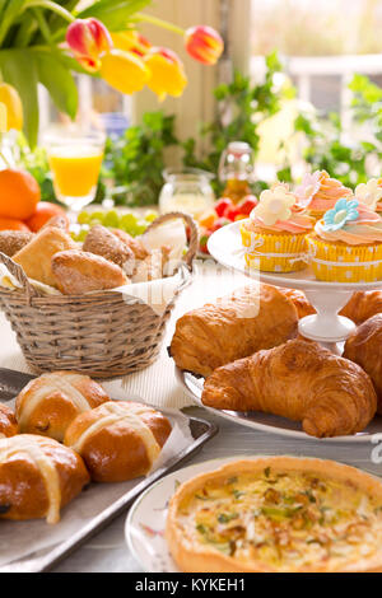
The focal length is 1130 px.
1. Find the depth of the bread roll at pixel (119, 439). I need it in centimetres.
Approximately 85.6 centimetres.
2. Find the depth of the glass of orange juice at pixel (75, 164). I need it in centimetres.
Approximately 144.9 centimetres.
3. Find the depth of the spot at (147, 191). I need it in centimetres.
Approximately 181.7 centimetres.
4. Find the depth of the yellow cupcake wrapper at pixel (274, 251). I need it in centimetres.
Approximately 95.8 centimetres.
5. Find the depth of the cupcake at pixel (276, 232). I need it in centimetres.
Approximately 97.0 centimetres.
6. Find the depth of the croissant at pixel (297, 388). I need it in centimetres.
Approximately 89.8 centimetres.
